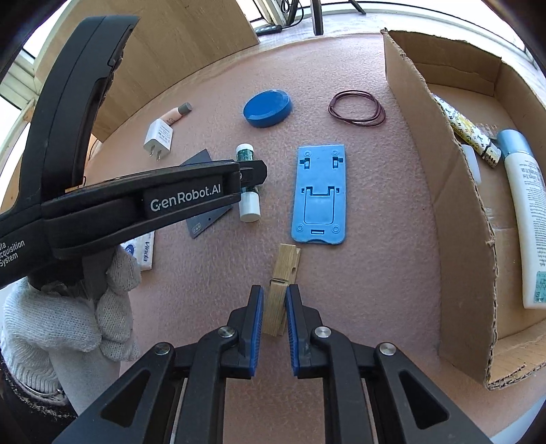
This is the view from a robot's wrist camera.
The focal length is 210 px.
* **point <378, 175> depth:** 0.13 metres
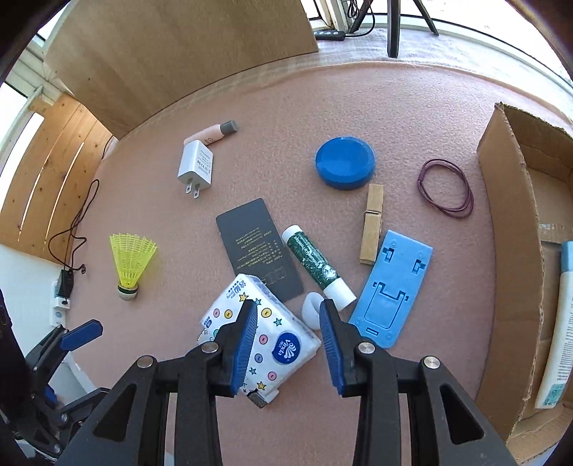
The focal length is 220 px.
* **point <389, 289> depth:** 0.14 metres
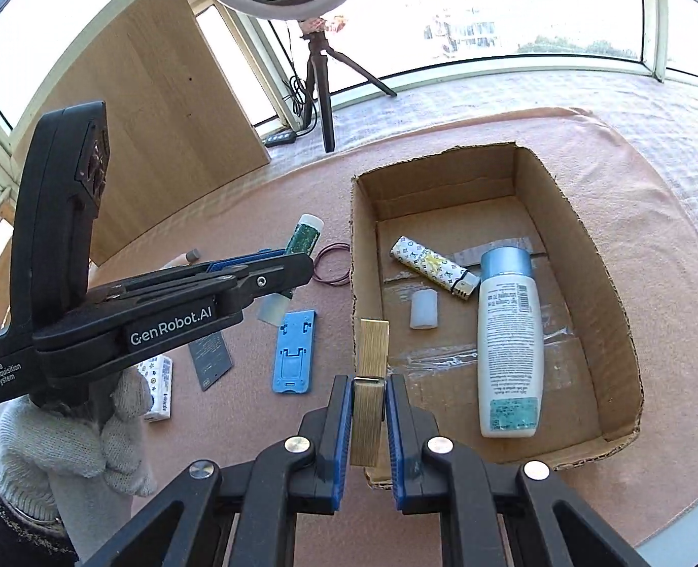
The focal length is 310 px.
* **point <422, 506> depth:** 0.06 metres
